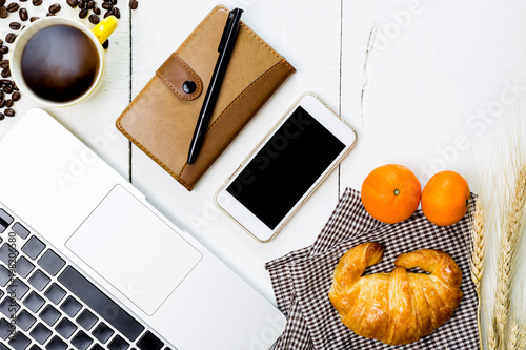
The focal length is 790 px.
Measured end to end, the black ballpoint pen is approximately 150mm.
The breadth of the croissant is about 123mm.
A grasp on the white ceramic coffee cup requires a jaw opening of about 82mm.
The true length of the white smartphone, not its pixel size, is 139mm.
The real-world length of the brown leather notebook comes to approximately 151mm.
The physical width of the white smartphone comes out to 67mm.
The real width of the brown leather notebook is roughly 95mm.
